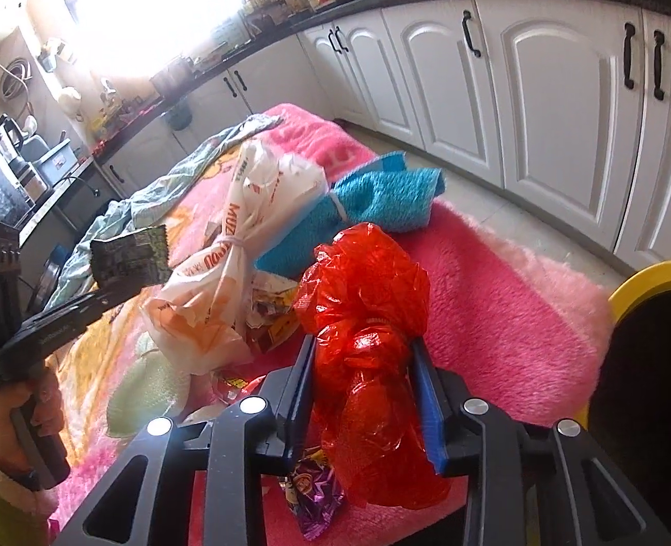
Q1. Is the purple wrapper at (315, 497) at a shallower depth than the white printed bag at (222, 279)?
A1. yes

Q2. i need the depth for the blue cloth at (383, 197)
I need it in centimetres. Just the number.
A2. 22.1

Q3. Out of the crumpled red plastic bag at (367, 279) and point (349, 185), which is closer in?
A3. crumpled red plastic bag at (367, 279)

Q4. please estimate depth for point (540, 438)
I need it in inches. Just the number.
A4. 2.5

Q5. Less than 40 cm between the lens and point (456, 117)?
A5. no

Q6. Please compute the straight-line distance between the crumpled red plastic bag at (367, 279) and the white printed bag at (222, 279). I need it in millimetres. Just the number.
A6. 106

